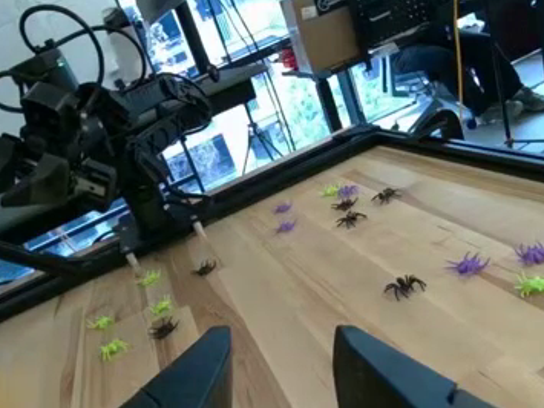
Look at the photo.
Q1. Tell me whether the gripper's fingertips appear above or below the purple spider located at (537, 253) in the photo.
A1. Below

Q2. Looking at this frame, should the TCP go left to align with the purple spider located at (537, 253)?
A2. No

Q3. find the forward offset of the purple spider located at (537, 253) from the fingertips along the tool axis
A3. 0.269 meters

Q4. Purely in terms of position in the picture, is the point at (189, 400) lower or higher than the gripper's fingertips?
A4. Lower

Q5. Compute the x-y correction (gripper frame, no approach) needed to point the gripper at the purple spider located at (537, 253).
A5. 0.221 meters to the right, 0.075 meters down

